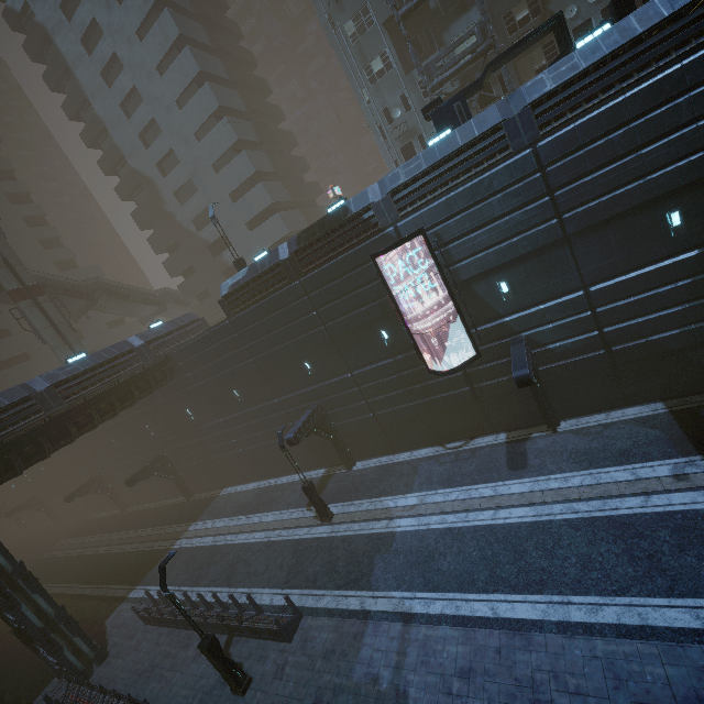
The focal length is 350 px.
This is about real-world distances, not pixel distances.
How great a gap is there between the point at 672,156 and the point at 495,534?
14.6m

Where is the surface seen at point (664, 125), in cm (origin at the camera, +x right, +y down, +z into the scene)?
(1038, -750, 1167)

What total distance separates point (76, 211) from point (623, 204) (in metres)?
85.4

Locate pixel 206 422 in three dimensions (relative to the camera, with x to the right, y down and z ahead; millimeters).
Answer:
(-11484, 5590, 27734)

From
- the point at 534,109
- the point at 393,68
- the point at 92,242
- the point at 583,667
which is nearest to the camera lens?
the point at 583,667

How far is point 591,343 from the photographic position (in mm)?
15172

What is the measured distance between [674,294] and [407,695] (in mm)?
16496

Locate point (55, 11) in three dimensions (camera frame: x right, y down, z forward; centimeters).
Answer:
(-2756, -3165, 3272)

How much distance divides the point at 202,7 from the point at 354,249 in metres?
35.6

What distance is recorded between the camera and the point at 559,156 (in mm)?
12984

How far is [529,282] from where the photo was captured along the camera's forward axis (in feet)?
50.0

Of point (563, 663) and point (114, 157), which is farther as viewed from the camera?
point (114, 157)

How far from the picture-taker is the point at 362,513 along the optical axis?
719 inches

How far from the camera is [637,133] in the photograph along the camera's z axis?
39.3 ft

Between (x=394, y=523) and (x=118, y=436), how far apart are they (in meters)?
29.0

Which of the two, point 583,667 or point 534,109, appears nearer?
point 583,667

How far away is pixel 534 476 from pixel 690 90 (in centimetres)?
1450

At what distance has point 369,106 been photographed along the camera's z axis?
29.6 m

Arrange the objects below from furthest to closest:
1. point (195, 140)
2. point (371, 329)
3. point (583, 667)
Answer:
point (195, 140) → point (371, 329) → point (583, 667)

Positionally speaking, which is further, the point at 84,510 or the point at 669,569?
the point at 84,510

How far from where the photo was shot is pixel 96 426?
2095 centimetres

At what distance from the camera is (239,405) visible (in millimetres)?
25172

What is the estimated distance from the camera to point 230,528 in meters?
23.5
